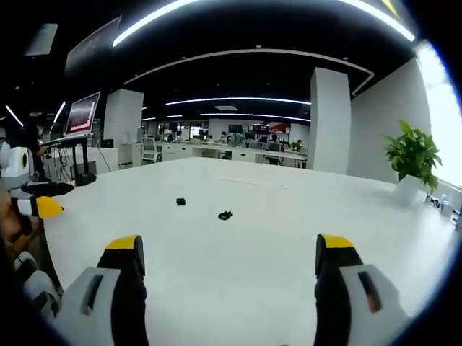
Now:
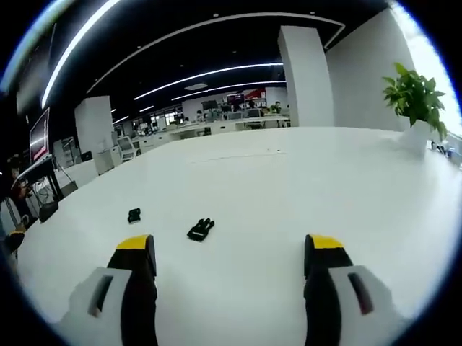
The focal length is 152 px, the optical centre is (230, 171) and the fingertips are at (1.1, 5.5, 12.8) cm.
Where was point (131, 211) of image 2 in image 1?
[177, 199]
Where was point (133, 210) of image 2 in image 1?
[179, 198]
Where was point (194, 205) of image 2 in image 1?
[221, 204]
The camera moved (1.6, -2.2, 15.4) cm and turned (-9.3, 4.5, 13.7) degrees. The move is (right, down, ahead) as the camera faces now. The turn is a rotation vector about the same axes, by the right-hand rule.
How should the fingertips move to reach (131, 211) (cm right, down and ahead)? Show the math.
Match in image 1: (177, 199)
Lens distortion: too large to triangulate
Estimated depth ~ 20.5 cm
Right of the camera ~ -16.4 cm
Down from the camera ~ 6.6 cm
Offset = (right, down, depth) - fingertips = (-16.4, 6.6, 20.5) - (1.1, 5.5, 12.8) = (-17.5, 1.1, 7.7) cm
Would closing now pinch that exact spot? no
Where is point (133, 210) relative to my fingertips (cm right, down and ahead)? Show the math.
Match in image 1: (179, 198)
Lens distortion: too large to triangulate
Estimated depth ~ 21.0 cm
Right of the camera ~ -16.3 cm
Down from the camera ~ 6.4 cm
Offset = (right, down, depth) - fingertips = (-16.3, 6.4, 21.0) - (1.1, 5.5, 12.8) = (-17.4, 0.9, 8.2) cm
Would closing now pinch that exact spot? no
